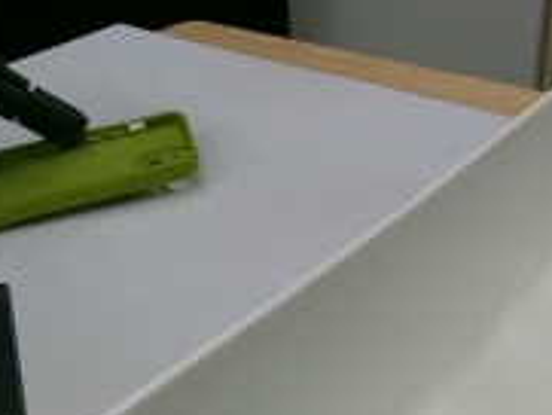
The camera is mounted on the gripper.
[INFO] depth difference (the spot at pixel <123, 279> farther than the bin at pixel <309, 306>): 168 millimetres
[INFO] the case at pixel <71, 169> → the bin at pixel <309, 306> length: 292 millimetres
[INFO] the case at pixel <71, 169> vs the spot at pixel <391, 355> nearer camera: The spot at pixel <391, 355>
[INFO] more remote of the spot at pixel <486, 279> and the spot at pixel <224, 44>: The spot at pixel <224, 44>
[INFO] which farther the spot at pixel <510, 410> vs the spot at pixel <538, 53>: The spot at pixel <538, 53>
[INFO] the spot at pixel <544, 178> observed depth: 268 millimetres
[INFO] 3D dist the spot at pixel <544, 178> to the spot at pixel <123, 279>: 207 millimetres
